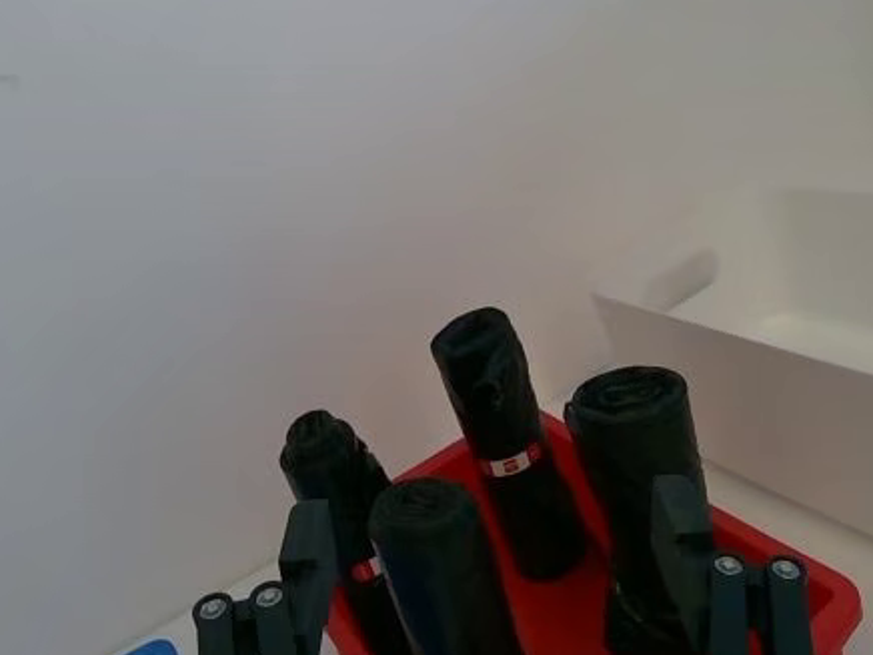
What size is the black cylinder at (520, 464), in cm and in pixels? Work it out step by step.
Physical span ~ 16.0 cm
Edges: (463, 314), (562, 573)
Span in pixels = sqrt((562 - 463)**2 + (573 - 314)**2) = 277 px
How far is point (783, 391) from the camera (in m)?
0.41
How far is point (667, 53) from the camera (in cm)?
63.5
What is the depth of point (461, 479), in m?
0.48
